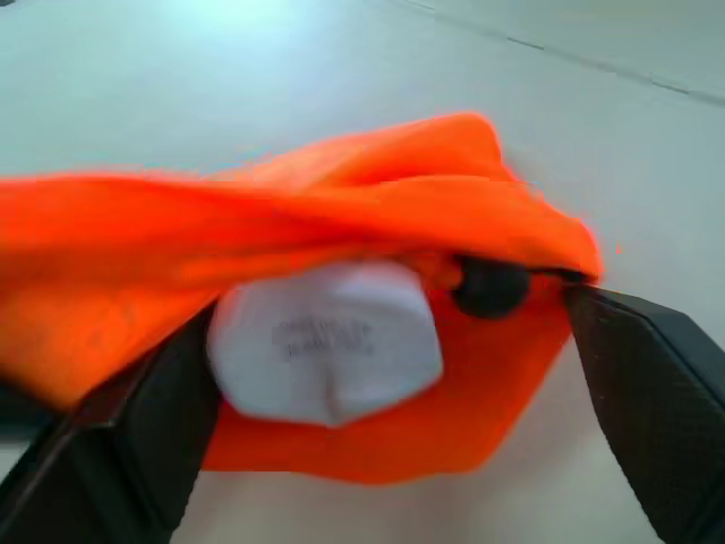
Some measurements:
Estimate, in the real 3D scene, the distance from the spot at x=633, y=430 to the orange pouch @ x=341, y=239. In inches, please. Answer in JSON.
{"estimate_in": 2.3}
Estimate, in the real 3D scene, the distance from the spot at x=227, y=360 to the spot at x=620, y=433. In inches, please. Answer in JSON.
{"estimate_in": 2.7}
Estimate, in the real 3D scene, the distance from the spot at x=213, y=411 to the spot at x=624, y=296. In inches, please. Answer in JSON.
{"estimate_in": 3.2}
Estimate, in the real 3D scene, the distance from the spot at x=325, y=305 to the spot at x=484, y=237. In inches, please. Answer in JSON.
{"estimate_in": 1.3}
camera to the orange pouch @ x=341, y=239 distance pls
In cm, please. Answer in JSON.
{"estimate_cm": 7.9}
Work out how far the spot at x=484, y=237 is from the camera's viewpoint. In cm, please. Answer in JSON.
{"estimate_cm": 8.3}
